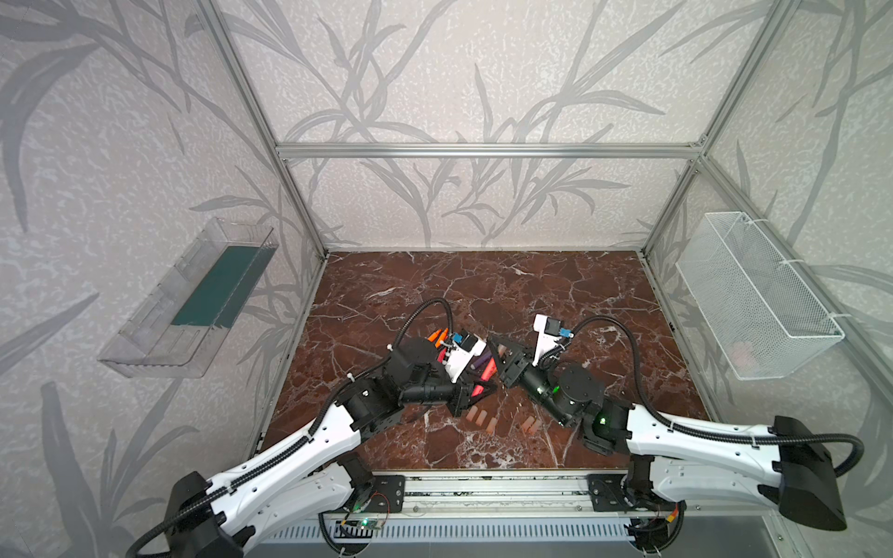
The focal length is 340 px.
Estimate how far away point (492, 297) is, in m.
1.103
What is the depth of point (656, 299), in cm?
111.7
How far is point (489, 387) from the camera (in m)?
0.663
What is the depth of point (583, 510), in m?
0.739
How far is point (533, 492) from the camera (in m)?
0.769
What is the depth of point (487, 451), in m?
0.812
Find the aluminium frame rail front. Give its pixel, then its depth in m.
(428, 494), 0.766 m
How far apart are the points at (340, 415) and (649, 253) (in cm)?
117.5
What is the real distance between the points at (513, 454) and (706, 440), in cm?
44.8
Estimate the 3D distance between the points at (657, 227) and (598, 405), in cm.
89.8
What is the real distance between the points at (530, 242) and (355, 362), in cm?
72.9
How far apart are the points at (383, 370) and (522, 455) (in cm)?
44.4
